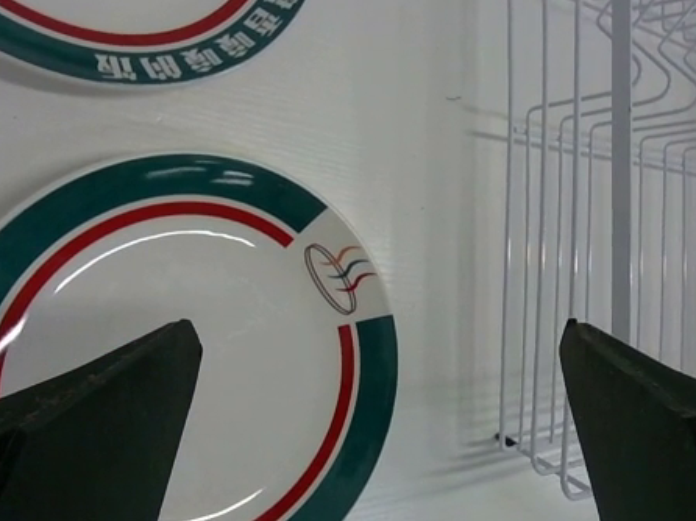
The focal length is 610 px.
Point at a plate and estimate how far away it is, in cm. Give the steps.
Pixel: (139, 244)
Edges: (11, 215), (341, 520)
Apparent size = √((341 − 11)² + (520 − 215)²) = 449 px
True size ≈ 19.9 cm
Depth = focal length × true size / apparent size = 610 × 19.9 / 449 = 27.0 cm
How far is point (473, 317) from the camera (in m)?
0.375
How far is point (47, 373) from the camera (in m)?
0.239
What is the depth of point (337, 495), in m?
0.301
